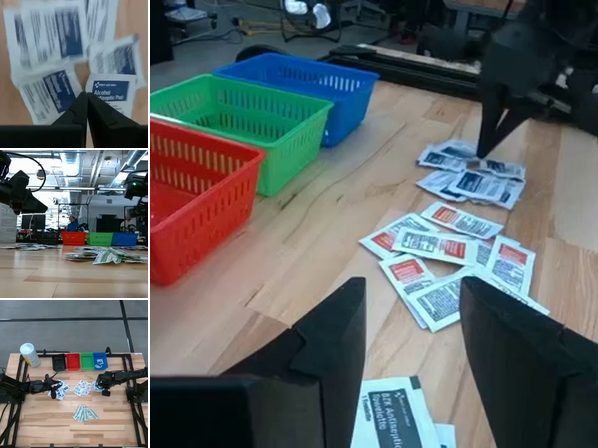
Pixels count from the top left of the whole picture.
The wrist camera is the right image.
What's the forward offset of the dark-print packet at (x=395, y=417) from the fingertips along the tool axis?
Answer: roughly 2 in
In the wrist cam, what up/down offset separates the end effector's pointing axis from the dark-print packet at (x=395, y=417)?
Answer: down: 4 in
